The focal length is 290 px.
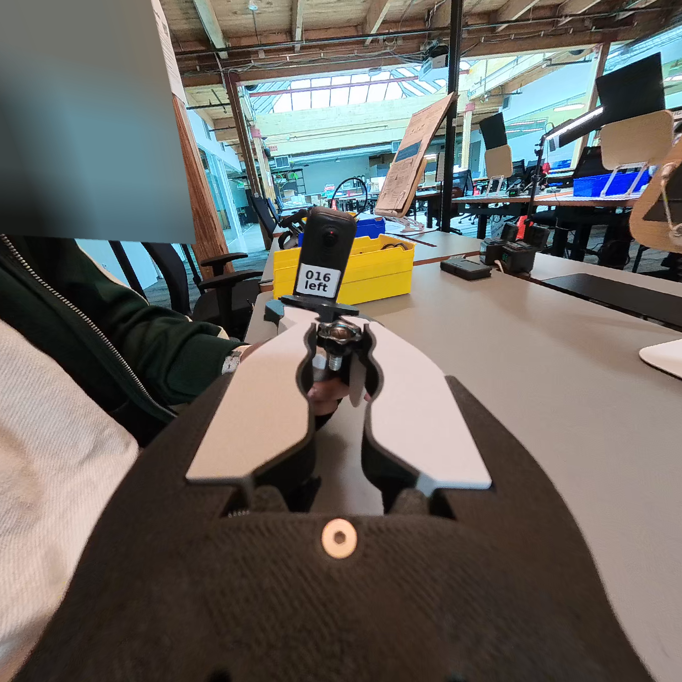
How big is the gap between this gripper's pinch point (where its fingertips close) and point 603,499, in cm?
22.5

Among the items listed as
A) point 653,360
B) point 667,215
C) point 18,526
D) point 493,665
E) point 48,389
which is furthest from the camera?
point 653,360

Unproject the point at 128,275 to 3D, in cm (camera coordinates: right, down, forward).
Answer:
(-58.5, -18.1, 78.7)

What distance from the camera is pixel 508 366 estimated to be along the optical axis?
13.63 inches

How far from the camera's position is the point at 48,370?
9.25 inches

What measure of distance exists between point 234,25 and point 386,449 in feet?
20.786

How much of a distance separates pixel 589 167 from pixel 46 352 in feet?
13.399

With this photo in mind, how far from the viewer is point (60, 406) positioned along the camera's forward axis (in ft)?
0.779

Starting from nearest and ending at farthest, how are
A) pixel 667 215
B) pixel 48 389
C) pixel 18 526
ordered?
pixel 18 526
pixel 48 389
pixel 667 215

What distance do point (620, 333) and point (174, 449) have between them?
513mm

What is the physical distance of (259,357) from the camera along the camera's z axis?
0.332ft

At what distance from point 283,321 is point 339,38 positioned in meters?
6.018

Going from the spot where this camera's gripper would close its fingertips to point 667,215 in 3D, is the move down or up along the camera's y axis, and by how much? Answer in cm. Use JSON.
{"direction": "up", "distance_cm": 11.4}

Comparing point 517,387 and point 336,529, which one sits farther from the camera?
point 517,387

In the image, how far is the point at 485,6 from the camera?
460.9 centimetres

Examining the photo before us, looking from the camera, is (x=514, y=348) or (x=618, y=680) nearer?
(x=618, y=680)

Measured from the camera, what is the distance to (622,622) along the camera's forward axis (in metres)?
0.146

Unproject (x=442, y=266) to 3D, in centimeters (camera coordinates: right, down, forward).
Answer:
(26.0, -19.2, 73.3)

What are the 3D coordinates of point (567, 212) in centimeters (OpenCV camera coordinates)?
(145.3, -82.3, 183.3)

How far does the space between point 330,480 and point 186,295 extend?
1194 millimetres

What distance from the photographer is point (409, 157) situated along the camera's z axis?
1.206 m

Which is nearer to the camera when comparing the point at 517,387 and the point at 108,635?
the point at 108,635

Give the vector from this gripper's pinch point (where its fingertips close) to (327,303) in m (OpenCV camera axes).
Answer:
(-0.012, -0.029, 0.124)

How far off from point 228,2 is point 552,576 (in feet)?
19.564

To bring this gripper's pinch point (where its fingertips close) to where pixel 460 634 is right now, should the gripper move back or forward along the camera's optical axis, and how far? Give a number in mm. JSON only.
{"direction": "back", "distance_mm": 105}

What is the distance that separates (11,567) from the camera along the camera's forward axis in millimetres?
179

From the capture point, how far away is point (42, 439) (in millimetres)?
224
